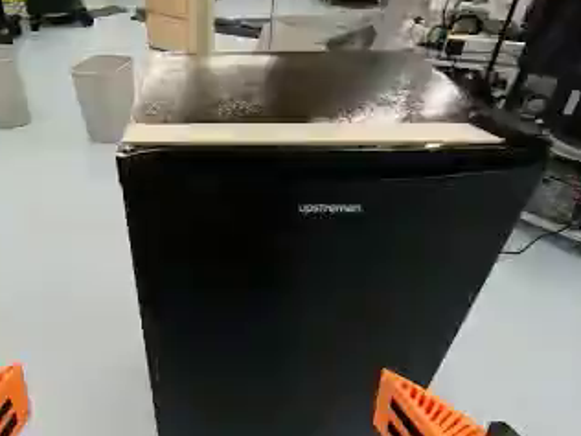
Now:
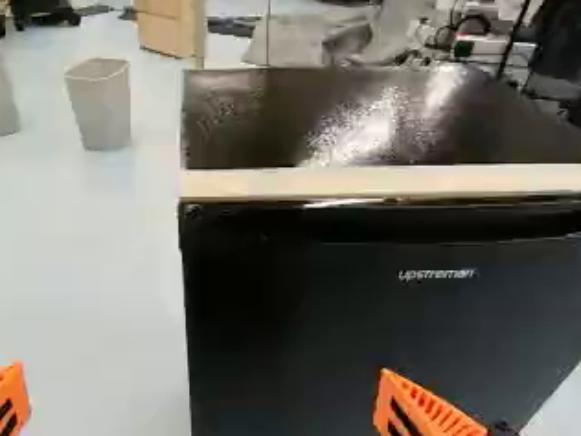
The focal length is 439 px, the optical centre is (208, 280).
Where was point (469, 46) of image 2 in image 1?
[460, 45]
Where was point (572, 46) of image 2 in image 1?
[566, 46]
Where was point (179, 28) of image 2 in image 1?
[186, 28]
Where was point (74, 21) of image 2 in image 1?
[88, 21]
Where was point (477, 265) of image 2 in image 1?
[363, 201]
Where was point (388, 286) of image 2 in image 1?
[296, 220]
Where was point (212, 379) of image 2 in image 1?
[160, 307]
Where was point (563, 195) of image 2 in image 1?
[439, 145]
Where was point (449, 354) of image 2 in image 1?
[360, 288]
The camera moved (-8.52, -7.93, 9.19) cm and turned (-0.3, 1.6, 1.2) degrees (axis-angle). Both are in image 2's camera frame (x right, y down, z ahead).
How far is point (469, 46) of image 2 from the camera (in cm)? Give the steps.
Same point in image 1: (460, 45)
Lens distortion: small
With the camera's turn undone = (460, 45) rotated by (0.3, -1.6, -1.2) degrees = (440, 41)
Shift in x = 440 − 469 = -29 px
Pixels from centre = 440 − 208 = 232 px
Depth = (focal length × move right − pixels from centre × move ahead) ÷ shift = (439 × (-8.52) − 232 × 9.19) ÷ (-29) = (-3740.28 − 2132.08) ÷ (-29) = -5872.36 ÷ (-29) = 202.5 cm
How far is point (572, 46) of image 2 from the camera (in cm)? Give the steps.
Same point in image 1: (566, 46)
Lens distortion: too large to triangulate
Depth by eye ≈ 225.2 cm
